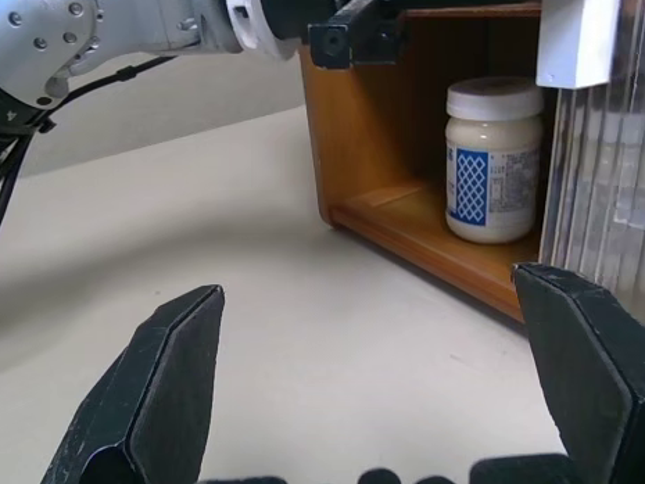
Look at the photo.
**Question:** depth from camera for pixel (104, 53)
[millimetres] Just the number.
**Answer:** 223

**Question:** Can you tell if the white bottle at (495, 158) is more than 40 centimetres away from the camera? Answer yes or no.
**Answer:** No.

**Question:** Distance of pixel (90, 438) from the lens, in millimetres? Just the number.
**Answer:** 65

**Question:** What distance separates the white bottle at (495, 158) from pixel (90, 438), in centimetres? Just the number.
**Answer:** 26.2

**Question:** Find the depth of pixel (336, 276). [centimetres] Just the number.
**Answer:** 33.6

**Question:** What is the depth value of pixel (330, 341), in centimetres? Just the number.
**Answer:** 27.1

